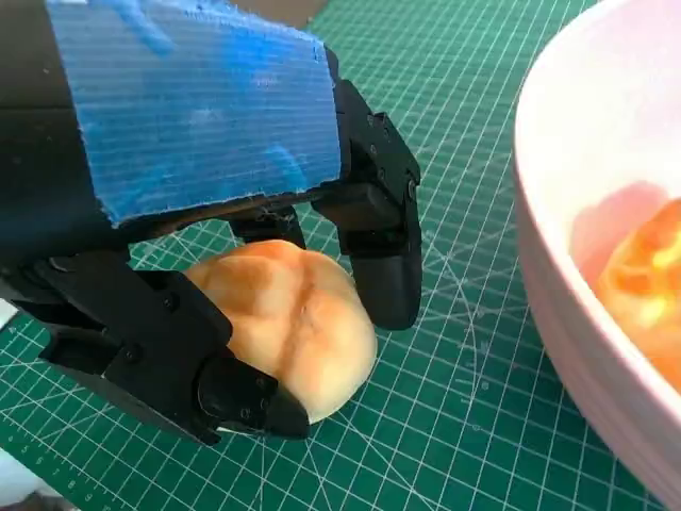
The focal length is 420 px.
point (109,199) range from camera (mm)	52
lens-to-point (430,440) distance (mm)	149
point (559,212) z distance from camera (mm)	152
closer one (point (199,235), point (559,179))	point (559,179)
camera distance difference point (433,456) vs point (586,353) (mm)	67
true distance point (586,353) to point (559,179) (mm)	88
